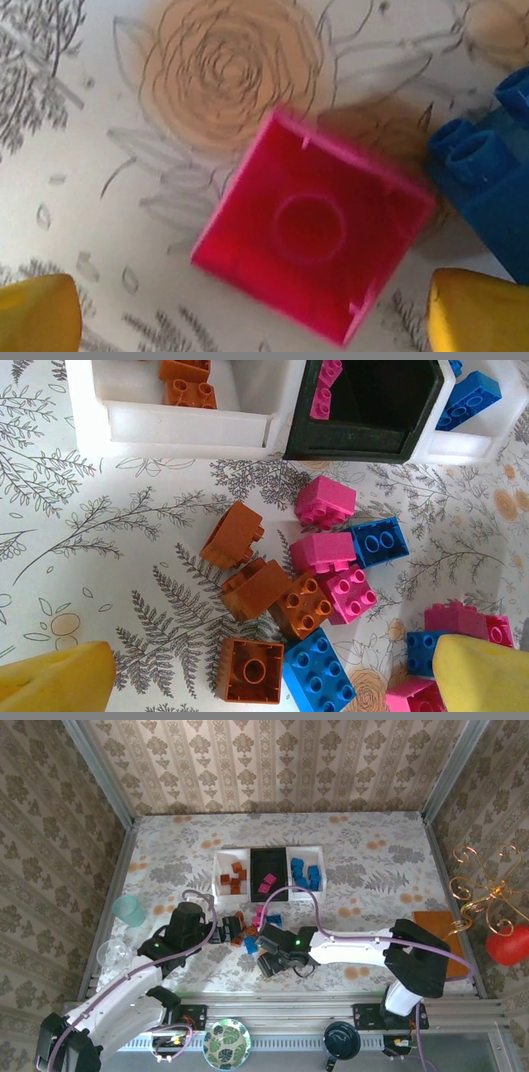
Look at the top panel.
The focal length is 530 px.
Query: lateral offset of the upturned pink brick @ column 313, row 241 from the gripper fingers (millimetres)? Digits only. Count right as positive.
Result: 10
